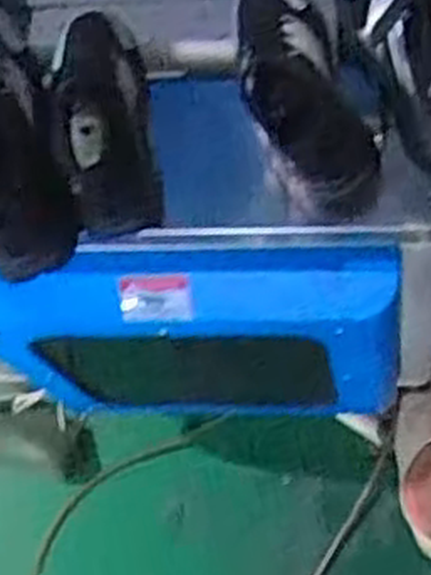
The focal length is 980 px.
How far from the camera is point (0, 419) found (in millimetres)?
1598

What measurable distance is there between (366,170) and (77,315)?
345 millimetres

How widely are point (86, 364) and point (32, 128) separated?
394 millimetres

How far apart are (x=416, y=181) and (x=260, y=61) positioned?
17.5 centimetres

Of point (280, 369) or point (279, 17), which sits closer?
point (279, 17)

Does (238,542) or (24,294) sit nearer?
(24,294)

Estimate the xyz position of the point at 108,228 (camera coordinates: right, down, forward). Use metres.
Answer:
(-0.099, -0.055, 0.921)

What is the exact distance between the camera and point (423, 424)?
5.072ft

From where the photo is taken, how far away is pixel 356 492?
1526 millimetres

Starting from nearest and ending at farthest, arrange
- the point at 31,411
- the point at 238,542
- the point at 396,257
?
the point at 396,257, the point at 238,542, the point at 31,411

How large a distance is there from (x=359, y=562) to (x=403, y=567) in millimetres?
67

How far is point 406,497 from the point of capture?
57.38 inches

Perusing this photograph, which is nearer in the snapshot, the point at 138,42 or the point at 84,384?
the point at 138,42

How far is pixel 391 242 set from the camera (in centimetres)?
91.0

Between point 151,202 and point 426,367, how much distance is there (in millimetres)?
662

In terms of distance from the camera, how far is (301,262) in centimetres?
95.1

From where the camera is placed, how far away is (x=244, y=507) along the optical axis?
1.505 metres

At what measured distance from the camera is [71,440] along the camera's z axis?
1.572 m

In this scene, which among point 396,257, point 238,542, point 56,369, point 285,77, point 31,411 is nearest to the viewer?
point 285,77

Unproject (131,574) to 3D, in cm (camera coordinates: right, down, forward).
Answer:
(-12.2, 42.1, 147.1)

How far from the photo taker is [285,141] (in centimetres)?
82.3

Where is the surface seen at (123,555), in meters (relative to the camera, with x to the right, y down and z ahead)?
(-0.134, 0.394, 1.471)

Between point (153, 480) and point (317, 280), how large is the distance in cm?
64.0
